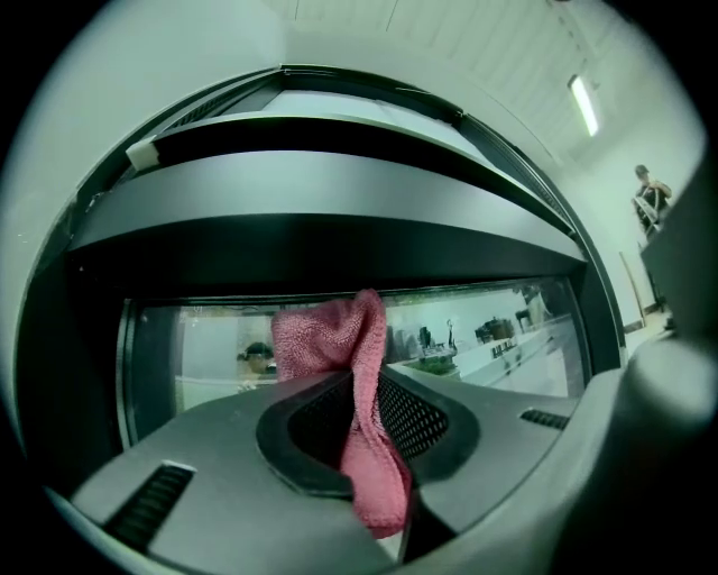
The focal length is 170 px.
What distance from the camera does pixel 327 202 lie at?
0.06 meters

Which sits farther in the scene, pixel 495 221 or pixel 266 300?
pixel 266 300

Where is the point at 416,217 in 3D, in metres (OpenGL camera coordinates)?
(0.026, 0.031, -0.073)

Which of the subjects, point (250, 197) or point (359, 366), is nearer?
point (250, 197)

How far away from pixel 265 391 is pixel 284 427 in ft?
0.10

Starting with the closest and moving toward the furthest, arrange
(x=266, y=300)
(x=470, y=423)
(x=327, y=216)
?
(x=470, y=423)
(x=327, y=216)
(x=266, y=300)

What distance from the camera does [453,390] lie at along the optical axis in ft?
0.21

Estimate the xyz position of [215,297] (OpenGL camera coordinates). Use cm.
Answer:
(-11.4, -1.0, -11.0)

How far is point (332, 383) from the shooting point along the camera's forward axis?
0.266ft

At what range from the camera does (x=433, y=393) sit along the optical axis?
0.06 metres

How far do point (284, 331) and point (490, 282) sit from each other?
23.0 cm

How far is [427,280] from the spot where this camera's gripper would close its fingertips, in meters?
0.08

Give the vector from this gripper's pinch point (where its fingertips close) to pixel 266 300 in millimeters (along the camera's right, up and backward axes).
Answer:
(-85, 40, -19)

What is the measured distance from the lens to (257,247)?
7.3 cm

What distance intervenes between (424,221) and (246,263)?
0.309 feet

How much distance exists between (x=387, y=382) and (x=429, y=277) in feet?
0.29

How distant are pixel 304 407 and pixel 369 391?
0.05 metres

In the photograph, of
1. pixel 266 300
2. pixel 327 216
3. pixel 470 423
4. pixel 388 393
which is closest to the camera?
pixel 470 423

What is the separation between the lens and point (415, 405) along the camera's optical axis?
0.06 meters

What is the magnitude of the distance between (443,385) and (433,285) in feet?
0.34

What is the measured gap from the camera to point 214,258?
0.07 m

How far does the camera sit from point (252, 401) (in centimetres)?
5.6

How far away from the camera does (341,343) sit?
0.318 feet

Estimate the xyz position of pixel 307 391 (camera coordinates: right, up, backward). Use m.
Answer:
(-0.025, -0.051, -0.070)

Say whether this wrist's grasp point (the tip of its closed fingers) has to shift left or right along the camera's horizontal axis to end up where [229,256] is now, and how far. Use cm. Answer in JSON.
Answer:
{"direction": "left", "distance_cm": 7.5}

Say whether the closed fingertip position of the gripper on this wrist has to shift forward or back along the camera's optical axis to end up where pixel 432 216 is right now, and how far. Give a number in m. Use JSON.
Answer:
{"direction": "back", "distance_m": 0.033}

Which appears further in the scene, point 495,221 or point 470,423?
point 495,221
